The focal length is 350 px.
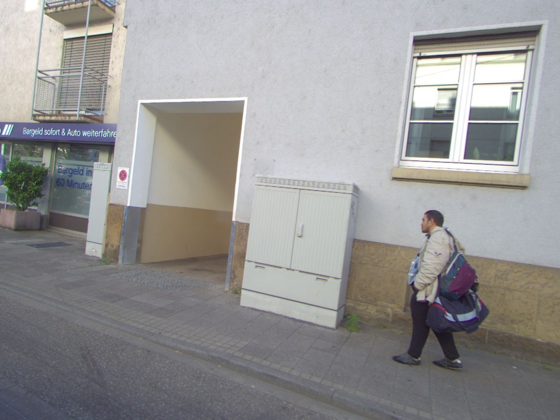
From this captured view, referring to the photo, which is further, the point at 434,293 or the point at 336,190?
the point at 336,190

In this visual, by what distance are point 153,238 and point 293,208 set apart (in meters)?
3.92

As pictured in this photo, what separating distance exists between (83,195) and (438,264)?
29.4 feet

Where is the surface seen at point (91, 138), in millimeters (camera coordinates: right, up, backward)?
(-4640, 1706, -8365)

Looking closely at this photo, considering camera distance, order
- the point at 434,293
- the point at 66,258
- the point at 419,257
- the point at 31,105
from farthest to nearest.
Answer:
the point at 31,105 > the point at 66,258 > the point at 419,257 > the point at 434,293

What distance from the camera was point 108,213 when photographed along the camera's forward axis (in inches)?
265

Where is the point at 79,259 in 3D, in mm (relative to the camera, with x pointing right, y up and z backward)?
(-3999, -944, -6711)

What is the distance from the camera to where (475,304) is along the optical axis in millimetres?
3340

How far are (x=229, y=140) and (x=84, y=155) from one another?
5.02m

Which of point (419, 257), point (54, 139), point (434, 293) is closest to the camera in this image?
point (434, 293)

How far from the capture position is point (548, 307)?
161 inches

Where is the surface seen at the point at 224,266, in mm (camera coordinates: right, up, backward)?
(-1314, -1282, -8051)

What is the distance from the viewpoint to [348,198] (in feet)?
14.7

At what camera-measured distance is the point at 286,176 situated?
538 cm

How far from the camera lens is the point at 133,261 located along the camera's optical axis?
6.70 m

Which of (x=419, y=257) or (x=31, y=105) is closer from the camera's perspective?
(x=419, y=257)

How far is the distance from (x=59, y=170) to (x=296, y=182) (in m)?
8.29

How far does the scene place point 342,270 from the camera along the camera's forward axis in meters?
4.42

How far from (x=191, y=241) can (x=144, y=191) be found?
211cm

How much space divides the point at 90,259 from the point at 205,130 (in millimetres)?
3974

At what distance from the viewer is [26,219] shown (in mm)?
8987

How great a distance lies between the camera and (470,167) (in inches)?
184
